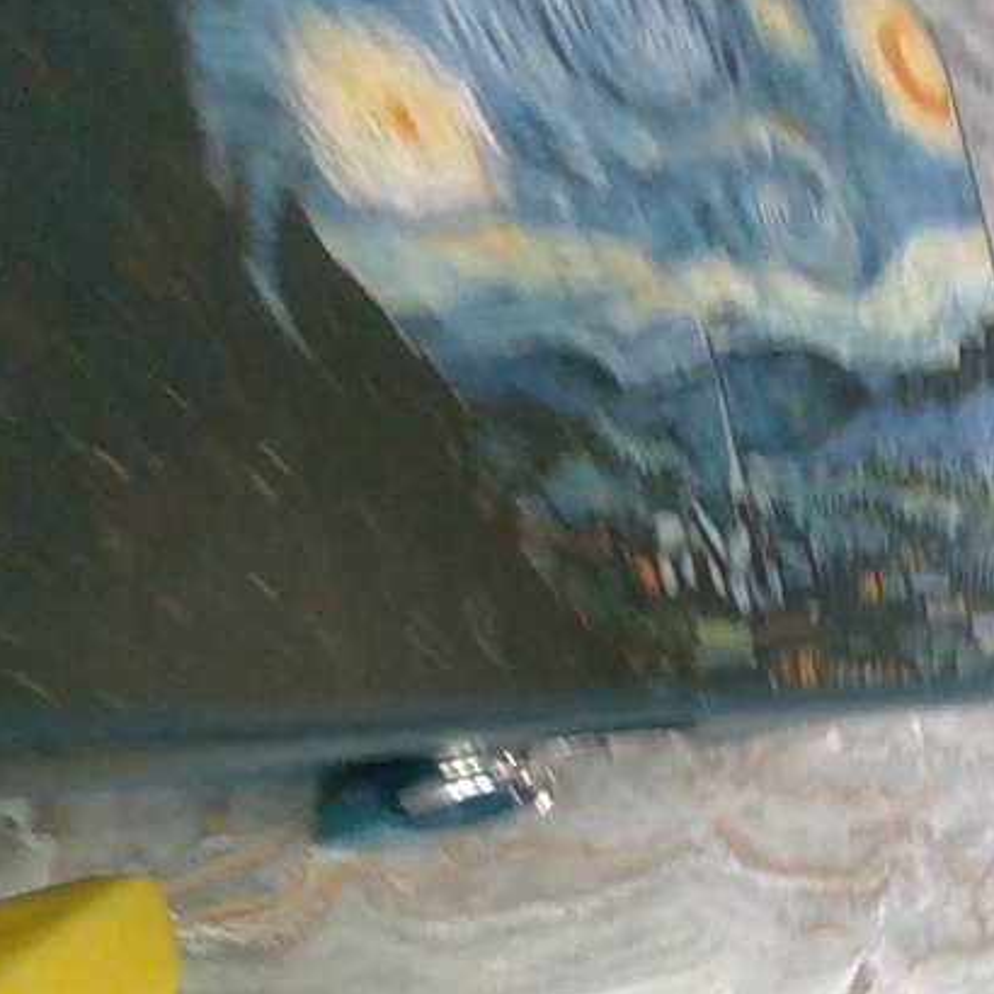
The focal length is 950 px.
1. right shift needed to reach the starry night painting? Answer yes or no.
no
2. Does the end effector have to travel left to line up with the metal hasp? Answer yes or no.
yes
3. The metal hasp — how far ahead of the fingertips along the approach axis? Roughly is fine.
approx. 1 inch
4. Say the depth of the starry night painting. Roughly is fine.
approx. 3 inches
